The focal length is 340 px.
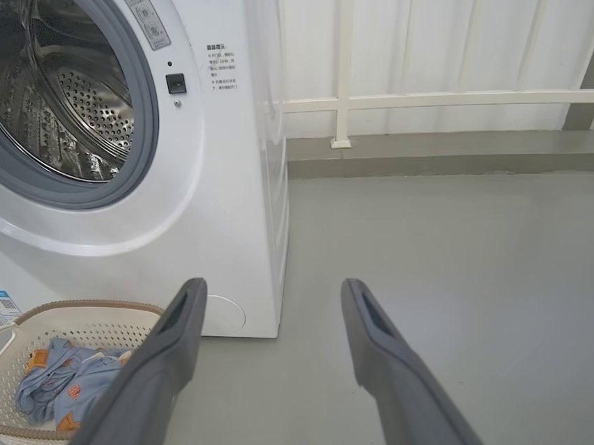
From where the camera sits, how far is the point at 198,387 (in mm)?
516

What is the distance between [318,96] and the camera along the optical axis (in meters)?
1.150

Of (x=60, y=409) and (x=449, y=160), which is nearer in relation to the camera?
(x=60, y=409)

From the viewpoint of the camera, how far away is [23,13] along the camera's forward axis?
18.40 inches

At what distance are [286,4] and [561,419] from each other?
1.101 metres

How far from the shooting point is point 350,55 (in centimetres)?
104.2

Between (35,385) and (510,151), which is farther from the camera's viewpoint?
(510,151)

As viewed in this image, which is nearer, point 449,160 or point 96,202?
point 96,202

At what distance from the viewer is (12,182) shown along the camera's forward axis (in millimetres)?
449

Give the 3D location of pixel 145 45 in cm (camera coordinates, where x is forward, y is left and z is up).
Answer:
(35.8, 16.4, 19.2)

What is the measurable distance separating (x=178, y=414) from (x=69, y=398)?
0.519ft

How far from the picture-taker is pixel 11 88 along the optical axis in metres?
0.482

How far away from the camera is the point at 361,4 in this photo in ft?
3.349

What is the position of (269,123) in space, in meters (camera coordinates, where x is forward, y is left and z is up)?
(0.467, 0.037, 0.133)

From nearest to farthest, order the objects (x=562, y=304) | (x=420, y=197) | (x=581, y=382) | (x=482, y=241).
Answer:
1. (x=581, y=382)
2. (x=562, y=304)
3. (x=482, y=241)
4. (x=420, y=197)

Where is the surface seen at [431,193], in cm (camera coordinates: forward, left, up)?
(104.4, -39.1, 8.2)

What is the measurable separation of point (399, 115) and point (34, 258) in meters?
1.136

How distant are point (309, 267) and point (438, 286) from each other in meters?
0.260

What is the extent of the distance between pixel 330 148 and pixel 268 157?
0.755 m

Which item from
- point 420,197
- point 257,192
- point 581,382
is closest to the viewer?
point 257,192

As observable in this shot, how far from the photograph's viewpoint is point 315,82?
1.122 meters

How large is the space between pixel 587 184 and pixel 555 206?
0.204 meters

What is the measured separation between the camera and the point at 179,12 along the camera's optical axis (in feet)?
1.084
